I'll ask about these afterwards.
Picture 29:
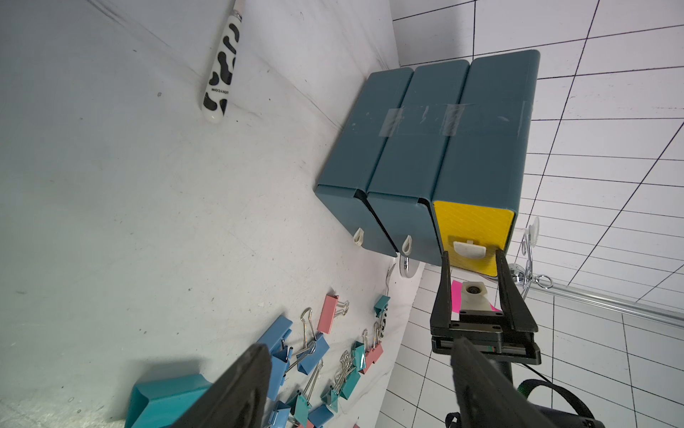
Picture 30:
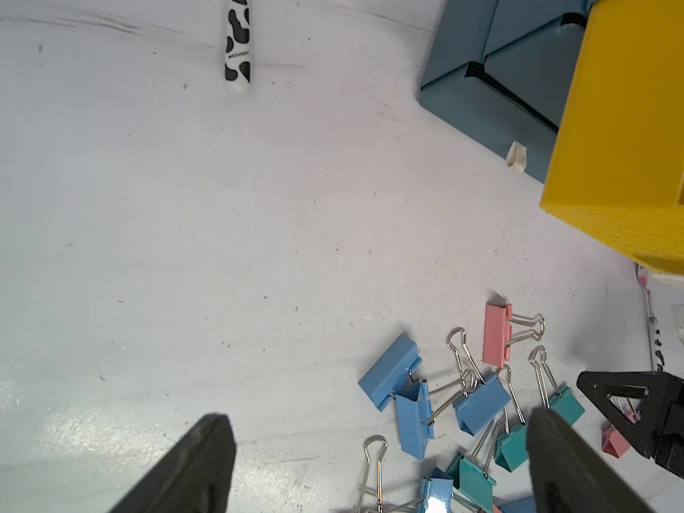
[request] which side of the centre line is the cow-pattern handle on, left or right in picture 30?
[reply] Left
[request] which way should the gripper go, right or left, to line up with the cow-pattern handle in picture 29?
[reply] Left
